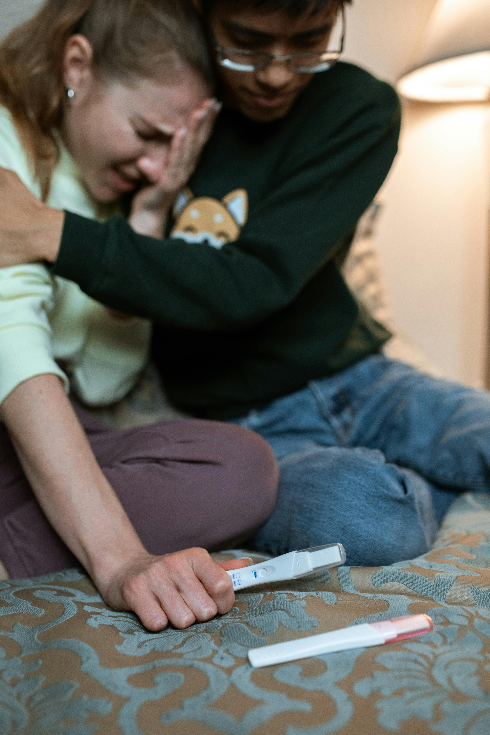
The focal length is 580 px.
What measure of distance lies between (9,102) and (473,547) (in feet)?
2.81

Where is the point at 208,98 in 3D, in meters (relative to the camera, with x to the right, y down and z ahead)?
(-0.06, -0.41, 0.88)

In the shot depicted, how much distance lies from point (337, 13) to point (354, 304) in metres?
0.44

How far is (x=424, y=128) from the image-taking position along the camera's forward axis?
1.77 m

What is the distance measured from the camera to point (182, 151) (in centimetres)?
88

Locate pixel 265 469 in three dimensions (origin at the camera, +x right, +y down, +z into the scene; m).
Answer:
(0.03, 0.13, 0.73)

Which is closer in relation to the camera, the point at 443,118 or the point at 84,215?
the point at 84,215

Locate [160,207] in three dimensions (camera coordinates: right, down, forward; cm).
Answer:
(-14, -26, 93)

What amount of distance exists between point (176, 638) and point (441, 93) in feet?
5.50

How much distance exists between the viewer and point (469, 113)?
1786mm

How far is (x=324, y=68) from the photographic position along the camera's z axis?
2.73ft

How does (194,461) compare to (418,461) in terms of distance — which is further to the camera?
(418,461)

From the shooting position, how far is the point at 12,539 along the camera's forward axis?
26.4 inches

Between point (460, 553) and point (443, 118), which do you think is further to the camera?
point (443, 118)

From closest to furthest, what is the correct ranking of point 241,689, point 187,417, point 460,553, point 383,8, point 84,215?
point 241,689 → point 460,553 → point 84,215 → point 187,417 → point 383,8

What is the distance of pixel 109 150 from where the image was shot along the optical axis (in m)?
0.84

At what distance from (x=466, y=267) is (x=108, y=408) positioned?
131 cm

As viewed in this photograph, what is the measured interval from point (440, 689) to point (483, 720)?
0.12ft

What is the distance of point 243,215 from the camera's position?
95 cm

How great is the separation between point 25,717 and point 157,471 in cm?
34

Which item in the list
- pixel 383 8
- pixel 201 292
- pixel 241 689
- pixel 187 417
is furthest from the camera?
pixel 383 8

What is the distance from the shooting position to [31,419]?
0.64 metres

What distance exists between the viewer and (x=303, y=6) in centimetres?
74
